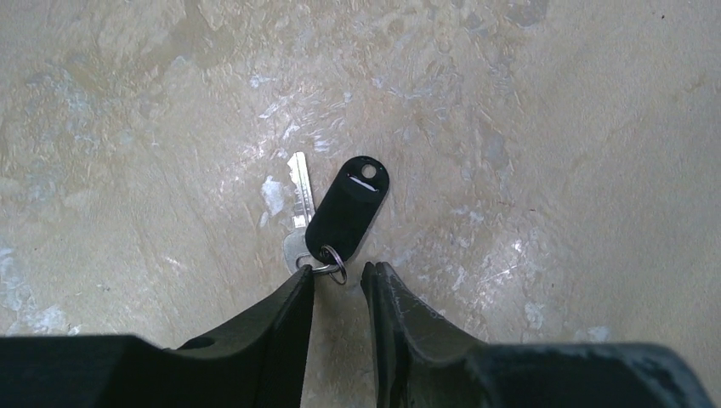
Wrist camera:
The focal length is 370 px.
For a two-finger grasp, how wide is the black tag, in cm? Leave out the unit. -> 2.2
How big is the black tag along its longest side, in cm? Leave out the unit. -> 4.9
From where this photo was taken, how far away is the black tag, in cm? Leave out the unit. -> 15.4
